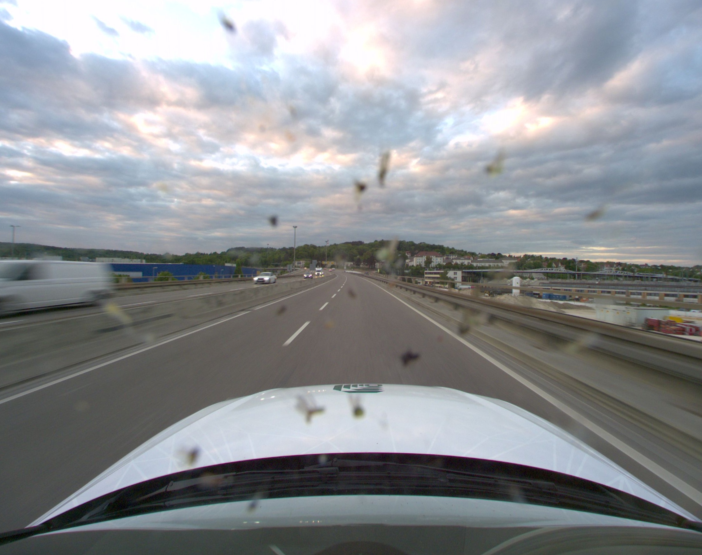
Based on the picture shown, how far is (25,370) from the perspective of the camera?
467cm

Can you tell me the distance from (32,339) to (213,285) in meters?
26.7

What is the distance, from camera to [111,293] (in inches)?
543

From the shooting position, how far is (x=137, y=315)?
304 inches

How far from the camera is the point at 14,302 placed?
32.7ft

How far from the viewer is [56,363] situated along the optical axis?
5.07 metres

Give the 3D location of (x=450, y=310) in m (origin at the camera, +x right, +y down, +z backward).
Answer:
(3.36, 1.09, -10.08)

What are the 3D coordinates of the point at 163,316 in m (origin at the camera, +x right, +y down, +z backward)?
(-5.33, 1.09, -8.66)

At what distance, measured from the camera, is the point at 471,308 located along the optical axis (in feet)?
29.8

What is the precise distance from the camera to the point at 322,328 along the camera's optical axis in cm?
817

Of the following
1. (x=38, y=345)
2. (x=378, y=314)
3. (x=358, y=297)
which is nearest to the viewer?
(x=38, y=345)

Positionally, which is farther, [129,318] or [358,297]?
[358,297]

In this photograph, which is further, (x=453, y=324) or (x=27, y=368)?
(x=453, y=324)

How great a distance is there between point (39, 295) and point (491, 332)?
1472cm

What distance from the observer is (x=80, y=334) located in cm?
611

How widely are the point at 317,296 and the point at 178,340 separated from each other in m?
12.9

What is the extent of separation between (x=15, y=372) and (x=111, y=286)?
10.9 m

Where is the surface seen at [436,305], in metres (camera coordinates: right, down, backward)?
(3.35, 1.06, -11.74)

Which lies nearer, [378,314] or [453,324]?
[453,324]

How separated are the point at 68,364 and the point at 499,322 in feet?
28.1

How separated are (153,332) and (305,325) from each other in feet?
12.4

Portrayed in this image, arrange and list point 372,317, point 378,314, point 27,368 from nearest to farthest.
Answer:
point 27,368 → point 372,317 → point 378,314

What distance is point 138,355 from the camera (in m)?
5.77
